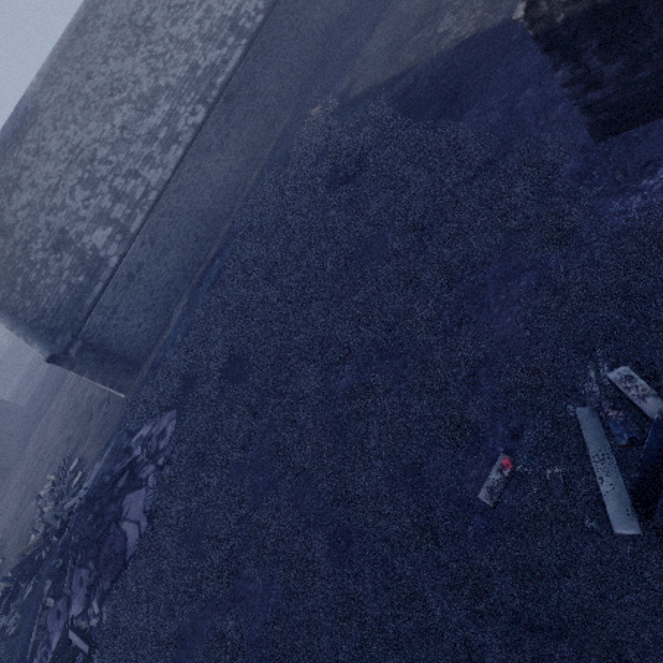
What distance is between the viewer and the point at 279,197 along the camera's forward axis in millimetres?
15091

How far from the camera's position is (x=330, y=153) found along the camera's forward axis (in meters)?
13.4

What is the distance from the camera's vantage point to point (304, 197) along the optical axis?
524 inches

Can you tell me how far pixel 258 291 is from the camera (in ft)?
42.2

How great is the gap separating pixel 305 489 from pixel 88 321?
13.9 metres

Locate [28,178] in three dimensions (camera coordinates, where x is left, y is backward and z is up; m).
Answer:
(13.07, -19.54, 6.58)

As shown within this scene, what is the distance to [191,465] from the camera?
446 inches

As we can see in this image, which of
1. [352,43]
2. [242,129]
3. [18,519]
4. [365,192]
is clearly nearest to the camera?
[365,192]

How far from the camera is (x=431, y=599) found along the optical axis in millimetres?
4885

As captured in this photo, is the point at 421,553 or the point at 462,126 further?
the point at 462,126

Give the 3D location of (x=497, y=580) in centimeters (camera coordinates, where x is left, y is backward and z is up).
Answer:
(-162, -466, -244)

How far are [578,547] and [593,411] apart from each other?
1300 mm

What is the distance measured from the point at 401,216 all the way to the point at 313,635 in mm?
7161

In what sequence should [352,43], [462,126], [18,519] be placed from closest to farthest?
[462,126]
[352,43]
[18,519]

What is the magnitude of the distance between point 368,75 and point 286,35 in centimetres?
711

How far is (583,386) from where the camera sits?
17.1 feet

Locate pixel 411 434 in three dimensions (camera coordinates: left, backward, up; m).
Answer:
(-1.07, -6.42, -1.41)

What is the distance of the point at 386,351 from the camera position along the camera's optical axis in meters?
8.07

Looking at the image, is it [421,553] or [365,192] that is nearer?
[421,553]

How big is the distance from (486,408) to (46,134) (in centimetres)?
2225

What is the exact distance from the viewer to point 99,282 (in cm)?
1777

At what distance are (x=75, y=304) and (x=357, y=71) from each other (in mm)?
13473

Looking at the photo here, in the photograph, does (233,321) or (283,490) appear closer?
(283,490)
